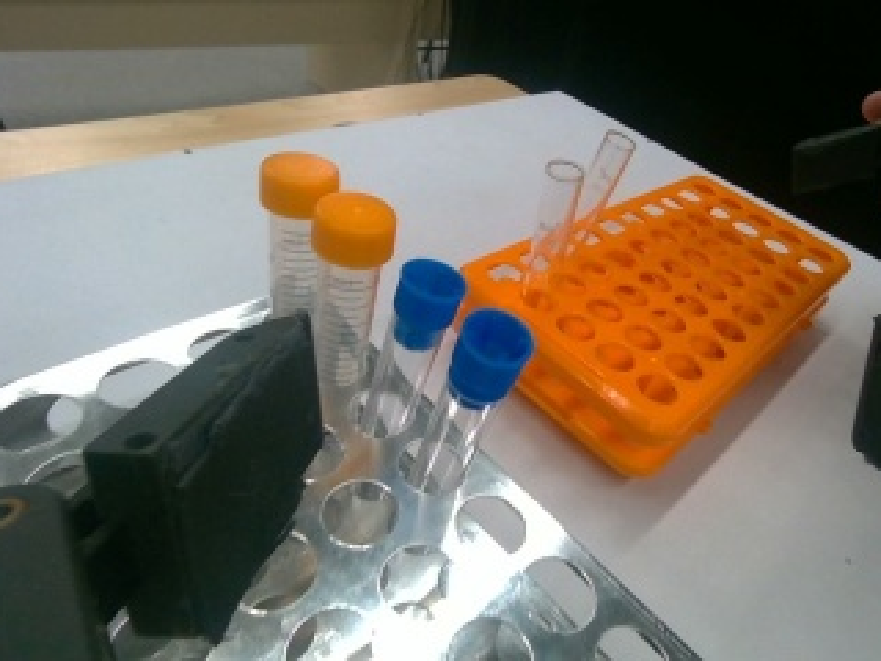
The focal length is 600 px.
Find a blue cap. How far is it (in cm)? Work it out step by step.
Pixel: (430, 290)
Edges: (429, 260), (429, 348)
Size in the image = 348 - 260 = 88 px
True size ≈ 2.2 cm
Depth = focal length * true size / size in the image = 600 * 2.2 / 88 = 15.0 cm
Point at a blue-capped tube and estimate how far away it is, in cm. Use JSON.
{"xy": [494, 340], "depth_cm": 13.2}
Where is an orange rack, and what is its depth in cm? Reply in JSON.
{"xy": [695, 282], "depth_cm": 31.7}
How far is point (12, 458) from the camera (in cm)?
13.9
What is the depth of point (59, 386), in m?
0.156
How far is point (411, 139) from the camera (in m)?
0.485
